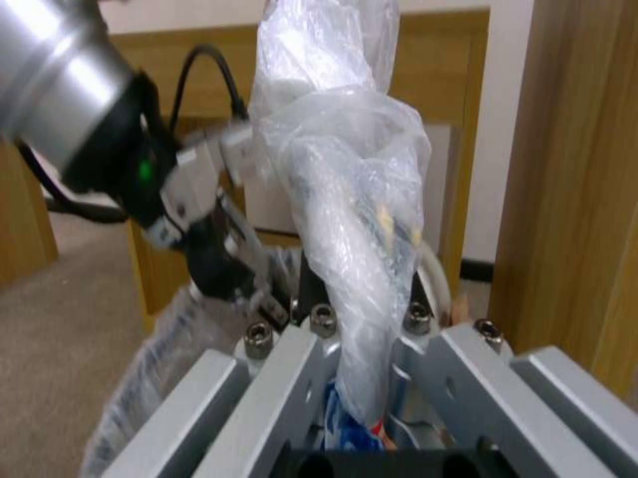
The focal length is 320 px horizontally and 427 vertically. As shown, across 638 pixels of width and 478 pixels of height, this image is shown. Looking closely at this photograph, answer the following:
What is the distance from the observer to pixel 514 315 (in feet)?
1.507

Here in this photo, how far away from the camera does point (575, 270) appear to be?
0.936 ft

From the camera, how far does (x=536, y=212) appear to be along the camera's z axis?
1.291ft

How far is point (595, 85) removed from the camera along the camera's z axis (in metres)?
0.275

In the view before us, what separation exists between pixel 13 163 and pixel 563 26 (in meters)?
1.318

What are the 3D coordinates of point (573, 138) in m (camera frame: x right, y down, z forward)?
(0.244, -0.072, 0.307)

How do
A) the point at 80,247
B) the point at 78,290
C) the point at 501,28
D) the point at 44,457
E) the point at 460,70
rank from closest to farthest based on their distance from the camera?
the point at 460,70
the point at 44,457
the point at 501,28
the point at 78,290
the point at 80,247

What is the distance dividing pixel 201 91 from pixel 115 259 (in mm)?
850

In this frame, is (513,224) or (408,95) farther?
(513,224)

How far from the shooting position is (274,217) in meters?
1.054

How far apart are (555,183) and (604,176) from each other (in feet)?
0.322

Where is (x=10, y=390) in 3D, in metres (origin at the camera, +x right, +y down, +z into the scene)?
(-0.654, 0.242, 0.671)

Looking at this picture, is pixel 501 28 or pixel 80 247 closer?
pixel 501 28

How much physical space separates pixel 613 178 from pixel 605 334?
0.283 ft

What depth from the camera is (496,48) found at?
78.8cm

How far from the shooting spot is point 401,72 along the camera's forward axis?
36.9 centimetres

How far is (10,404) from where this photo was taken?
2.103 feet
